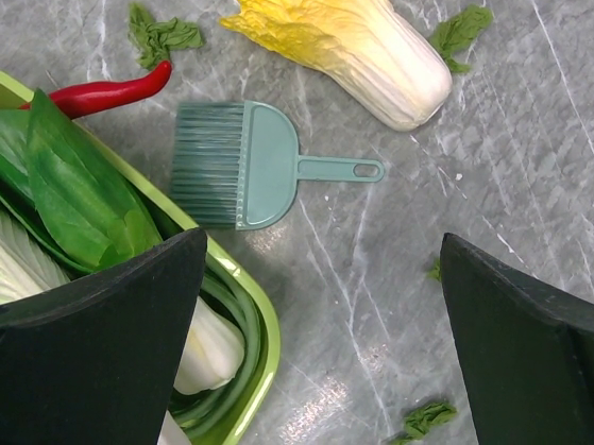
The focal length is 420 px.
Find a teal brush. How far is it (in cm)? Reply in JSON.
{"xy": [239, 164], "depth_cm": 38.3}
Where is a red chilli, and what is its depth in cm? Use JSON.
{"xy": [106, 93], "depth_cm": 28.0}
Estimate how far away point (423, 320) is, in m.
0.380
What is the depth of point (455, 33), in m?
0.405
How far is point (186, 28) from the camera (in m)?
0.387
